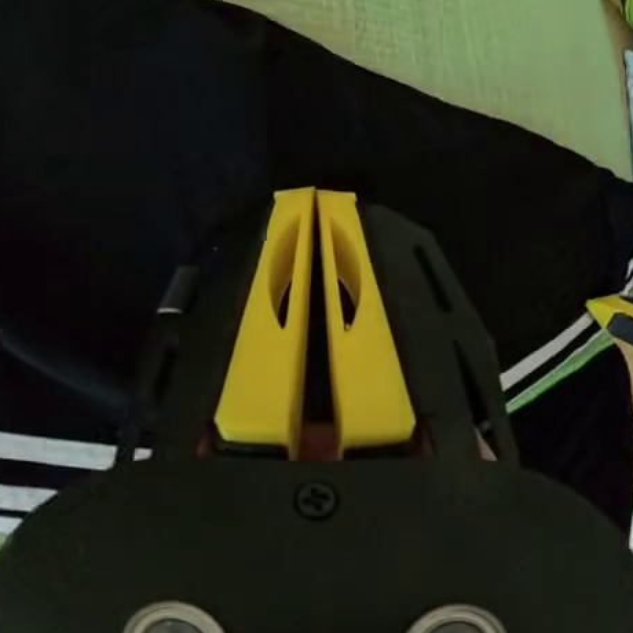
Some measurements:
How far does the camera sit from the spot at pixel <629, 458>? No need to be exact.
approx. 16 in
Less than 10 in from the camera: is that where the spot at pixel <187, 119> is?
yep
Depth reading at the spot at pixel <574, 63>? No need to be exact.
approx. 14 in
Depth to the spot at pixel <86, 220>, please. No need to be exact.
approx. 6 in
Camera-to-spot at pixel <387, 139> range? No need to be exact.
approx. 9 in
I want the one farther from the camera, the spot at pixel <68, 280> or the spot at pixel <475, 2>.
the spot at pixel <475, 2>
